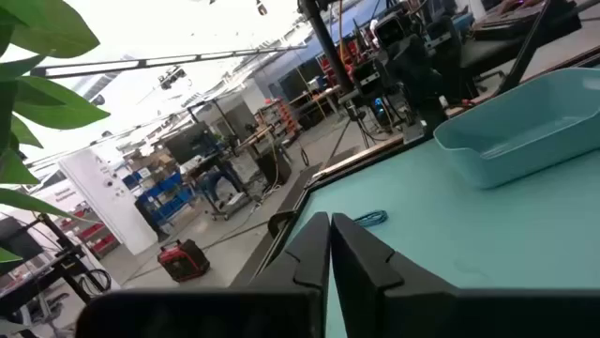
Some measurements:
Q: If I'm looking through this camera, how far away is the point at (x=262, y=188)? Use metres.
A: 3.89
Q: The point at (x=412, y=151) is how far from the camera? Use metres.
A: 0.55
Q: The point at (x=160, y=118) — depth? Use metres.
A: 4.46
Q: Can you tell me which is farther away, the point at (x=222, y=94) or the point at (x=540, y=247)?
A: point at (x=222, y=94)
